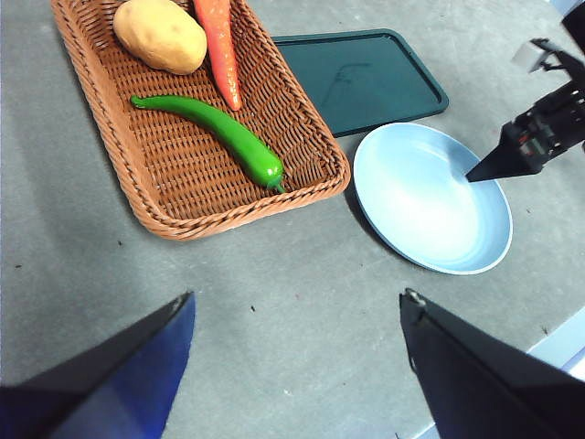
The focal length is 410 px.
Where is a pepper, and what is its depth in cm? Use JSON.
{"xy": [242, 144], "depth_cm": 38.1}
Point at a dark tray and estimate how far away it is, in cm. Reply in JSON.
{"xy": [360, 78], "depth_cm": 55.0}
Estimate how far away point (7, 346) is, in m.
0.282
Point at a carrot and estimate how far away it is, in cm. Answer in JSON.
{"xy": [220, 47], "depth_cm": 42.4}
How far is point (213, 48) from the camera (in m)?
0.424
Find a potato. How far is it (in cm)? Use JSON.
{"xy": [161, 36], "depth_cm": 38.8}
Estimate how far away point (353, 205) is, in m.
0.442
